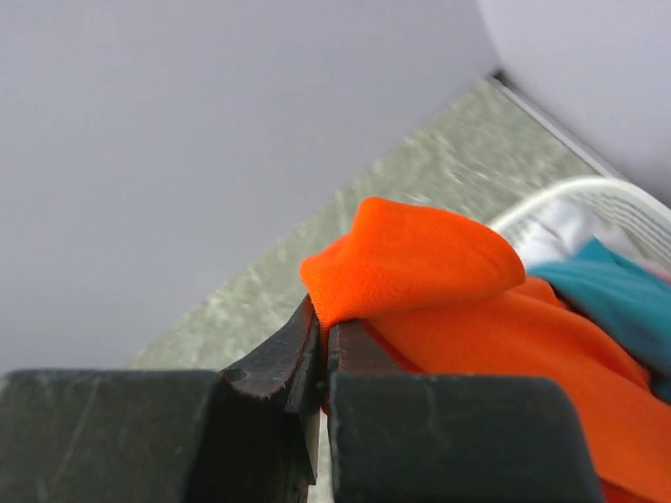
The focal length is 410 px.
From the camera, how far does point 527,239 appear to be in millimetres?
495

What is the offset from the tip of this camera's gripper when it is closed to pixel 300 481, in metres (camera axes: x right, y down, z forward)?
(-0.003, 0.023, -0.075)

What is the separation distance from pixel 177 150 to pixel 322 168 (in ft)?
0.809

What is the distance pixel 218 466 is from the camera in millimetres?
36

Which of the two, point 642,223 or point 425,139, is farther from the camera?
point 425,139

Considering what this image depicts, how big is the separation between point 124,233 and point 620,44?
733mm

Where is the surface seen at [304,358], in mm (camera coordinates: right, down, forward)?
(-8, 23, 86)

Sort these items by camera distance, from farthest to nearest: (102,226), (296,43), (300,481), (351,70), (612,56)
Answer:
1. (102,226)
2. (351,70)
3. (296,43)
4. (612,56)
5. (300,481)

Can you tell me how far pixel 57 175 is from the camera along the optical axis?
594mm

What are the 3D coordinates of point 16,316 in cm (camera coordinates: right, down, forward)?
(-61.3, 12.6, 76.2)

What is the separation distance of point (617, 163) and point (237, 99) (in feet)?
1.742

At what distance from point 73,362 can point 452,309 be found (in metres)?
1.031

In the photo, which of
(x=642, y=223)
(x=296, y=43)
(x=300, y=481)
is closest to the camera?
(x=300, y=481)

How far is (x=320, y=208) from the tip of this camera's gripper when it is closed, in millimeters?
667

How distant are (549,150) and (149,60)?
1.843 feet

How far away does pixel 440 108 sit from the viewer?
2.417 ft

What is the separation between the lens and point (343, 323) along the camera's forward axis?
0.109m

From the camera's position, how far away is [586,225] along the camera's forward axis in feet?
1.542

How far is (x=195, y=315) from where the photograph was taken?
2.904 feet

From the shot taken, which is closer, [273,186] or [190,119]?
[190,119]

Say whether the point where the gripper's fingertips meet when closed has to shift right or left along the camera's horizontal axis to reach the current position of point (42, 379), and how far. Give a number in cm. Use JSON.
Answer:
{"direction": "left", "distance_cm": 2.0}

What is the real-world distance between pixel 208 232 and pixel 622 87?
25.82 inches

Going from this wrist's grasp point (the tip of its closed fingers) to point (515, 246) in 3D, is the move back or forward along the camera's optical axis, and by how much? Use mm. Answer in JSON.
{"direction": "forward", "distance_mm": 358}

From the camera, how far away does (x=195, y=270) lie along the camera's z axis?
0.832 metres

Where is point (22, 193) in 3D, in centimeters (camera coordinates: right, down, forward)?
(-47.1, -8.3, 59.7)

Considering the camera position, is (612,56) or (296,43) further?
(296,43)

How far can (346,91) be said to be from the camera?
25.72 inches
